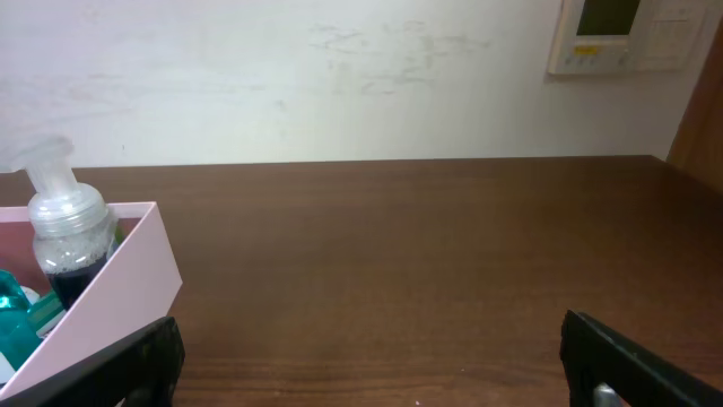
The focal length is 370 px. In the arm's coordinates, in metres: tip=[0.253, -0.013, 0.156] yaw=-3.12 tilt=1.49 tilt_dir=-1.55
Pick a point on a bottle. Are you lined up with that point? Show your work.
Bottle: at (73, 221)
Going straight down, the gripper lands: below the picture
Error right in the picture ≈ -0.197 m
Error up in the picture ≈ 0.144 m
Picture right, in the arm's axes = (cos(yaw), sin(yaw)) = (cos(-3.12), sin(-3.12)) = (-1.000, -0.022)
Picture up, in the arm's axes = (-sin(yaw), cos(yaw)) = (0.022, -1.000)
Move = error right · picture right + error up · picture up = -0.197 · (-1.000, -0.022) + 0.144 · (0.022, -1.000) = (0.200, -0.140) m
Target = tip + move = (0.253, -0.013) + (0.200, -0.140) = (0.453, -0.153) m
Length of the move = √(0.200² + (-0.140)²) = 0.244 m
Lined up (within 0.02 m)? 0.244 ≥ 0.02, so no
